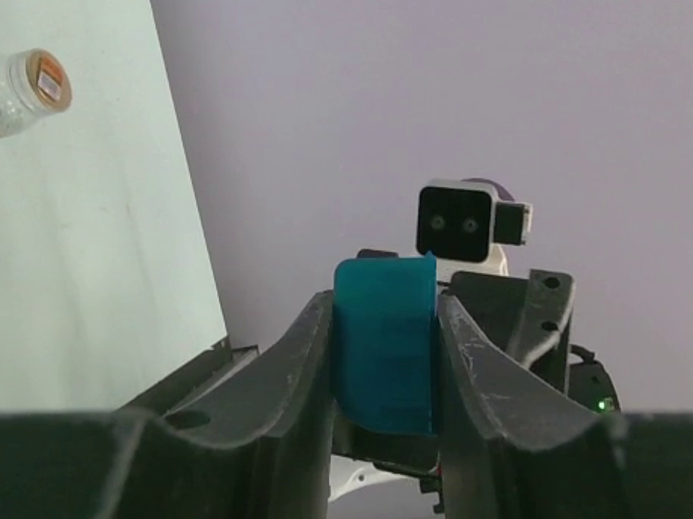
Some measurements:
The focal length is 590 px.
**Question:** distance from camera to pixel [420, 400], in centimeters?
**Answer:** 13.4

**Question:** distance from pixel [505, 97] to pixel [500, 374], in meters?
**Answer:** 0.746

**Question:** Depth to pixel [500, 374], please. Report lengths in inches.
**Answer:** 3.9

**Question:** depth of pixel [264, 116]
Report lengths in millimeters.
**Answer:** 814

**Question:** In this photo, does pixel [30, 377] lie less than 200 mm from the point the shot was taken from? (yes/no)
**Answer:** no

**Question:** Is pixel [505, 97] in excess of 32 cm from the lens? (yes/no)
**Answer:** yes

